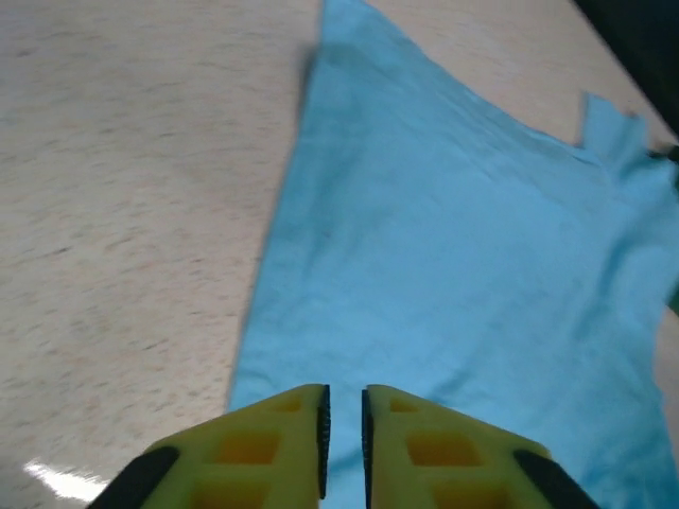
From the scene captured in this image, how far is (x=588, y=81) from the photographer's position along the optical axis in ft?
1.79

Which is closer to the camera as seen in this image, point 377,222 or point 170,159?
point 170,159

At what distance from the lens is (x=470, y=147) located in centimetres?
42.2

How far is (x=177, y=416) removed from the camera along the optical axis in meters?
0.27

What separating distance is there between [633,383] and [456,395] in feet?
1.05

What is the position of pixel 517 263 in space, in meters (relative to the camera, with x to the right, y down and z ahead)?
(0.191, 0.010, 0.443)

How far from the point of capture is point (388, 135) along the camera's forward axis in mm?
372

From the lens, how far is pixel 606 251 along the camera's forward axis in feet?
1.74

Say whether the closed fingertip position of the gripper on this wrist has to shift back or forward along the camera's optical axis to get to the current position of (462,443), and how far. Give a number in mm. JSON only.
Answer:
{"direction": "back", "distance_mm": 25}

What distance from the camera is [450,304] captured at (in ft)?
1.28

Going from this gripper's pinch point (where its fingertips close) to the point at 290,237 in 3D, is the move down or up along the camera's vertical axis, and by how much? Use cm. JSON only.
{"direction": "up", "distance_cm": 4.7}

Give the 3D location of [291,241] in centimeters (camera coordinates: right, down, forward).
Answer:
(-3.7, -1.0, 31.6)

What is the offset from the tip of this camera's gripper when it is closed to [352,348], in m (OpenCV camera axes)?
(0.009, 0.042, 0.242)

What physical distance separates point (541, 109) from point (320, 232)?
34.0 cm

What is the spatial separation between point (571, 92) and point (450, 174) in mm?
258

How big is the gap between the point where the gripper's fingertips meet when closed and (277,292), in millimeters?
220

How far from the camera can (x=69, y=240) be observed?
0.25 m

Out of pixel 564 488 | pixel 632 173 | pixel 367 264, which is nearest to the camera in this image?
pixel 564 488

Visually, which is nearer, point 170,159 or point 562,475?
point 562,475

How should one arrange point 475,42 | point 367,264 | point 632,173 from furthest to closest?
point 632,173 > point 475,42 > point 367,264

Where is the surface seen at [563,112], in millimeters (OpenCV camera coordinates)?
(281, -176, 512)

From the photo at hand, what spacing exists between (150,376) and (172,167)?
0.455ft

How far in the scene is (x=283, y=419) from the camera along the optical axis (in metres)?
0.07

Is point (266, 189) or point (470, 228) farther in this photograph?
point (470, 228)

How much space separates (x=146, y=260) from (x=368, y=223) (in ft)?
0.57

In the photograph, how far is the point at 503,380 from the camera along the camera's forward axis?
0.42 m

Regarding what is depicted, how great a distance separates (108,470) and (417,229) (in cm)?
29.2
